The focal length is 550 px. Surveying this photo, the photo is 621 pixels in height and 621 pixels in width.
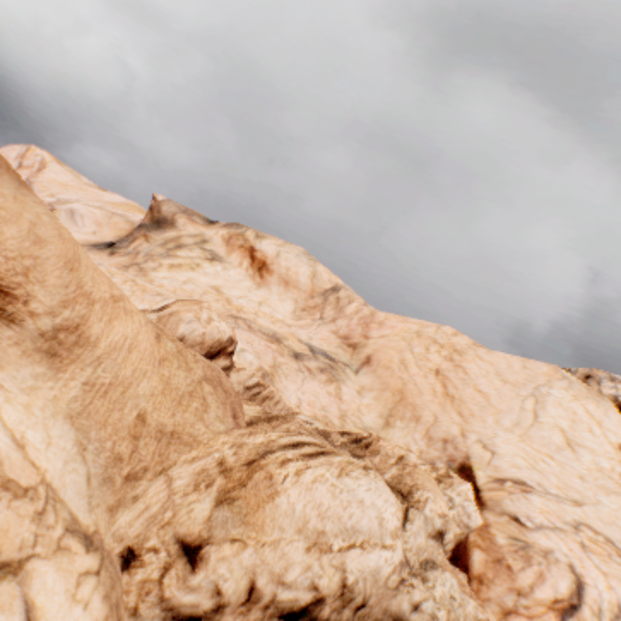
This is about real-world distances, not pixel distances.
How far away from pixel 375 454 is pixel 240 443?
3.75 metres

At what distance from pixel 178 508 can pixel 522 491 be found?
12586mm

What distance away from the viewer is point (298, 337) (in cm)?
2715

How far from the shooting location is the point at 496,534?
54.1 feet

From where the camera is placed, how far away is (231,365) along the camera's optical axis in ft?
54.8

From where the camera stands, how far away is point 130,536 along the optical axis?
975cm

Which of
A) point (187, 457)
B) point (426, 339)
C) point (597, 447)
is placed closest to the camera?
point (187, 457)

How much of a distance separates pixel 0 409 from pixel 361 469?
20.6 ft

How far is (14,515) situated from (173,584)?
9.35 feet

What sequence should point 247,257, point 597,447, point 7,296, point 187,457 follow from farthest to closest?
point 247,257 > point 597,447 > point 187,457 > point 7,296

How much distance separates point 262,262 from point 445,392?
14068mm

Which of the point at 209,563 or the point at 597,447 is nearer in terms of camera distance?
the point at 209,563

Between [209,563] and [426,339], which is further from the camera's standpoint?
[426,339]

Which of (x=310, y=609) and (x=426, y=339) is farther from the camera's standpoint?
(x=426, y=339)

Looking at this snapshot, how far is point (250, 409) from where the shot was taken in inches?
576

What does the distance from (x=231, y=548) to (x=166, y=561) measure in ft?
3.88

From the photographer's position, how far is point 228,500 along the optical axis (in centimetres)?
1005

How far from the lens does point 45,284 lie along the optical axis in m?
9.01

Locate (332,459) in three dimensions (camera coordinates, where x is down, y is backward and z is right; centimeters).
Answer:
(285, -1037, 40)

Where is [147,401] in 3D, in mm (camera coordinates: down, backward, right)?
(1797, -10481, -3202)

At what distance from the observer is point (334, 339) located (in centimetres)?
2916

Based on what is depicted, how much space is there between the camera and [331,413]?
73.1ft

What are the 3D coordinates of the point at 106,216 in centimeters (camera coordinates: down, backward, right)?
(-678, -3931, -1495)
